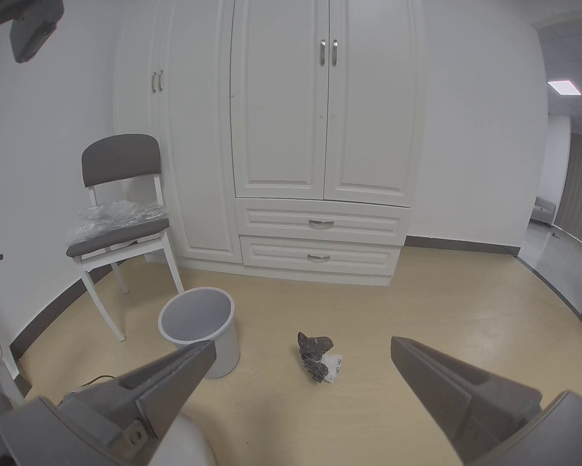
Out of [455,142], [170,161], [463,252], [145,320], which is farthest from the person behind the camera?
[463,252]

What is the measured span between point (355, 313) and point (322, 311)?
0.153m

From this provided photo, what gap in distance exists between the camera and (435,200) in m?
1.222

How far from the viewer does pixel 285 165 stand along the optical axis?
78.0 cm

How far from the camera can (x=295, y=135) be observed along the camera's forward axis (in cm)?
72.6

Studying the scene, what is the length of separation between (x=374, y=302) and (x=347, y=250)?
11.35 inches

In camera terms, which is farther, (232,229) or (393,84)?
(232,229)

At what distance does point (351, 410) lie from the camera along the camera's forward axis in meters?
0.406

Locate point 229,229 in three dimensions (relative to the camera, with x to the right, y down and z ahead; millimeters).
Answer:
(-308, -21, 941)

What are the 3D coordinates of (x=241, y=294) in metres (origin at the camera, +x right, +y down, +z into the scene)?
(-0.249, 0.301, 0.910)

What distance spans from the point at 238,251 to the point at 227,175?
0.388 m

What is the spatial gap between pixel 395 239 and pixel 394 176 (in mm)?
284

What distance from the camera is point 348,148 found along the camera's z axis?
0.713 metres

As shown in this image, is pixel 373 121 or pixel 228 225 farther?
pixel 228 225

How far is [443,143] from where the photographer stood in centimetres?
105.9

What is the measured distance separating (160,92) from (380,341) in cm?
147.8

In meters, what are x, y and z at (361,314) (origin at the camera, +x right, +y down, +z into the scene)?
(0.312, 0.360, 0.774)

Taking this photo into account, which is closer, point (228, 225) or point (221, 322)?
point (221, 322)

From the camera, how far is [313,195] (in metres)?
0.809

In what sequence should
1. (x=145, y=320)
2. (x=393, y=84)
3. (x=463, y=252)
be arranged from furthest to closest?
1. (x=463, y=252)
2. (x=145, y=320)
3. (x=393, y=84)

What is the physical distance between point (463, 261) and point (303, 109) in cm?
153.0

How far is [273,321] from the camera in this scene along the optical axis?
0.751 metres

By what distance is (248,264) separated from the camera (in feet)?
3.301
